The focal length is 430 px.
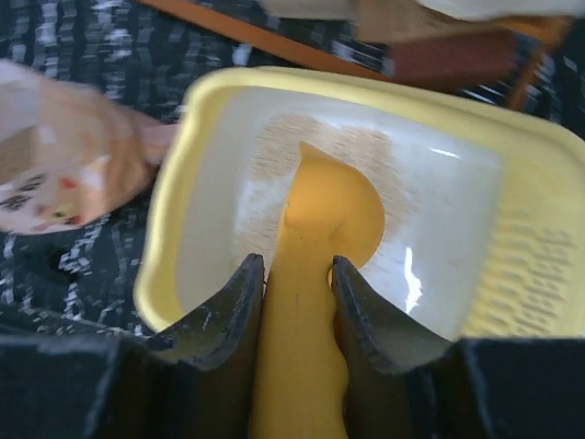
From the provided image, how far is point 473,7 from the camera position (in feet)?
0.799

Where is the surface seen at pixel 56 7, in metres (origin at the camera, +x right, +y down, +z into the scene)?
(-0.337, -0.304, 0.613)

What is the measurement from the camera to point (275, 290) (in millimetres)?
129

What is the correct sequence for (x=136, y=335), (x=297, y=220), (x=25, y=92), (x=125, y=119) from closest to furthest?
(x=297, y=220) < (x=25, y=92) < (x=125, y=119) < (x=136, y=335)

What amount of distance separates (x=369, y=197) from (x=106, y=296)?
478 millimetres

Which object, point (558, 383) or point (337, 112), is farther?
point (337, 112)

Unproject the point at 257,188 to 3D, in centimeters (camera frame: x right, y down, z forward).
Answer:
(-3.9, -3.5, 48.9)

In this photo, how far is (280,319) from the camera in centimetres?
11.6

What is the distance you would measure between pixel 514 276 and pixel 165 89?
17.69 inches

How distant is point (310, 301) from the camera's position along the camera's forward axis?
0.407 ft

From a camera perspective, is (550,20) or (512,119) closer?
(550,20)

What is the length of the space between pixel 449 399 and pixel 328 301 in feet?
0.278

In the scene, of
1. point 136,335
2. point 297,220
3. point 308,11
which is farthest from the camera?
point 136,335

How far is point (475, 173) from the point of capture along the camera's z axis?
403mm

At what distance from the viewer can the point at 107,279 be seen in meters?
0.566

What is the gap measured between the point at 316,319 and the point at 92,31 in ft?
2.031

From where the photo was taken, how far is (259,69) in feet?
1.119

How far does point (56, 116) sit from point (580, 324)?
1.525 ft

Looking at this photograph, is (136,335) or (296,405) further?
(136,335)

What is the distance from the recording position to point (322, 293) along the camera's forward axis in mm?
128

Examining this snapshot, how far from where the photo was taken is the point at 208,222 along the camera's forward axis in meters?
0.469

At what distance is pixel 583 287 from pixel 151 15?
56.3cm

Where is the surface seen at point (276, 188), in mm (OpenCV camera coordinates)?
(-17, -34, 482)
